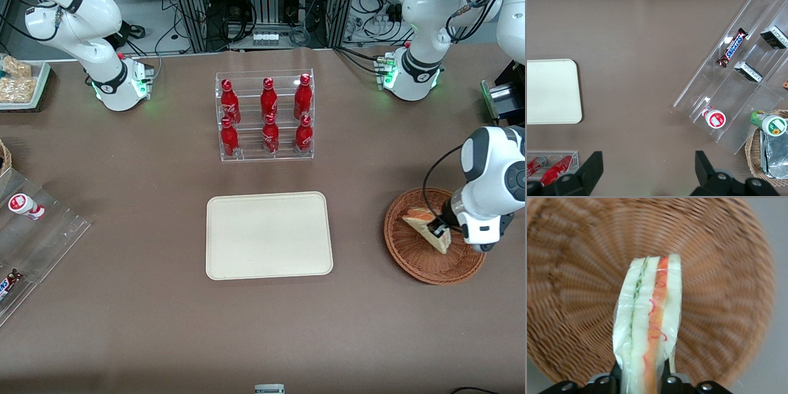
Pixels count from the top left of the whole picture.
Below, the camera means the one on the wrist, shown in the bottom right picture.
Query: Relative to the camera, is the spot at <719, 240> nearer than the wrapped sandwich seen at <648, 337>? Write 1 for yes and 0 for no.
Result: 0
Query: How far into the scene is the spot at <562, 363>, counting from the camera?
Result: 0.258 metres
Query: What's the distance from my viewpoint to the spot at <547, 327>?
Result: 0.261 metres
Query: What's the z-distance of the spot at <731, 268> from the camera?
Result: 0.241 metres
Query: Out of the spot at <554, 310> and the spot at <759, 317>, which is closer in?
Result: the spot at <759, 317>
Query: Where along the depth axis is the spot at <615, 297>, counting from the camera?
Result: 0.269 metres
